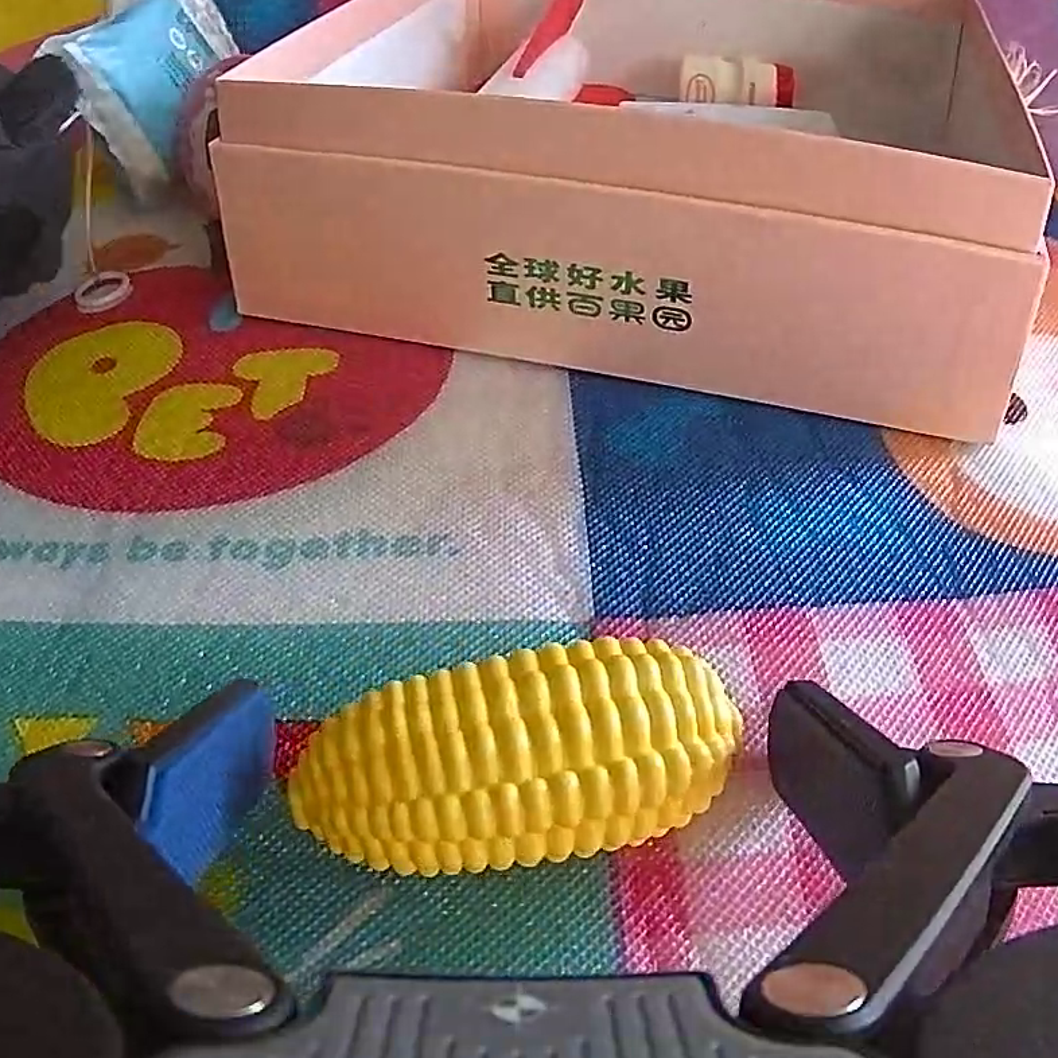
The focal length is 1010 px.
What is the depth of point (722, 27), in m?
0.349
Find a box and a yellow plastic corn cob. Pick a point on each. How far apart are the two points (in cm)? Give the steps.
Box: at (864, 269), depth ≈ 19.8 cm
Yellow plastic corn cob: at (557, 750), depth ≈ 13.0 cm
Difference across the image ≈ 10.3 cm
Depth difference = 19.8 - 13.0 = 6.8 cm
Distance = sqrt(difference across the image^2 + depth difference^2) = sqrt(10.3^2 + 6.8^2) = 12.3 cm
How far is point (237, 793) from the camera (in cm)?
11.4
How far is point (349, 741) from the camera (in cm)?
13.5
